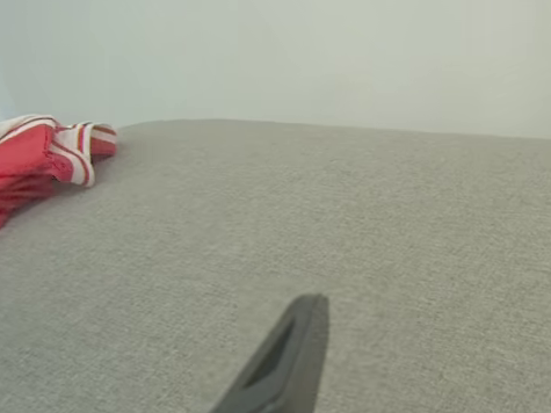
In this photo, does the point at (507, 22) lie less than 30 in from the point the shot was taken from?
Yes
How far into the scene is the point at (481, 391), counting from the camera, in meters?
0.174 m
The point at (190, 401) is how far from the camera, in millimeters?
219 mm
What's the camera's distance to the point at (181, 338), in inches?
10.1 in
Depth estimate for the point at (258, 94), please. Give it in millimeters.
747 mm
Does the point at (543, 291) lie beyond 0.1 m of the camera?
Yes
